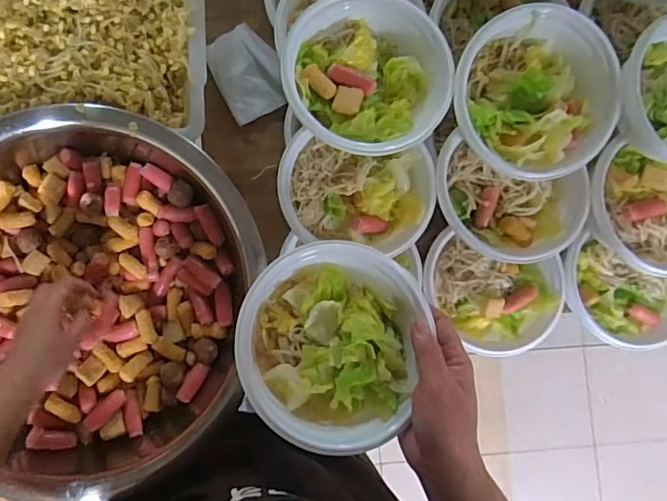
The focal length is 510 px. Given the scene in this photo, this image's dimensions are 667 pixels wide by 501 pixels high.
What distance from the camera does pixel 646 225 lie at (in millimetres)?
645

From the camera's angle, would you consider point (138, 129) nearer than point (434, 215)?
Yes

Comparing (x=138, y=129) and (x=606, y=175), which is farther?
(x=606, y=175)

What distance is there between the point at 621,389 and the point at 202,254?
1608 mm

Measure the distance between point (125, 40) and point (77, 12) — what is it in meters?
0.065

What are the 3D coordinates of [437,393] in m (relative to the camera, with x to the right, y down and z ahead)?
(0.077, 0.111, 0.428)

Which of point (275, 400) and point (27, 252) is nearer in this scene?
point (275, 400)

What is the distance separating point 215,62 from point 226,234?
0.238 metres

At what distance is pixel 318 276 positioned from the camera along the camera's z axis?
18.13 inches

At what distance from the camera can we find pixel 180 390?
55.6 centimetres

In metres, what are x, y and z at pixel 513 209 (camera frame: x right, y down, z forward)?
(0.193, -0.048, 0.611)

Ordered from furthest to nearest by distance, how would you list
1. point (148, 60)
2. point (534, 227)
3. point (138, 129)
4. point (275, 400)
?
point (534, 227)
point (148, 60)
point (138, 129)
point (275, 400)

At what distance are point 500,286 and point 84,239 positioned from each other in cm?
50.1

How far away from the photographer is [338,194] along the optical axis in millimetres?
556

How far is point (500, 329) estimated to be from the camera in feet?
2.201

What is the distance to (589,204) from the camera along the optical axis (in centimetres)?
62.3

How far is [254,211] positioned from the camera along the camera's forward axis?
2.271 feet

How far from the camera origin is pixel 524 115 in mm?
546

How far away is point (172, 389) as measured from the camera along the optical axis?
0.561 metres

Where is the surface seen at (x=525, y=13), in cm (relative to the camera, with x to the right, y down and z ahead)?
(18.3, -23.4, 53.2)

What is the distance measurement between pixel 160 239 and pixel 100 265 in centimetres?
7.5

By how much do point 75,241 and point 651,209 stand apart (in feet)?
2.148

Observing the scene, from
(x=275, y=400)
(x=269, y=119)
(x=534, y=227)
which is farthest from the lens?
(x=269, y=119)
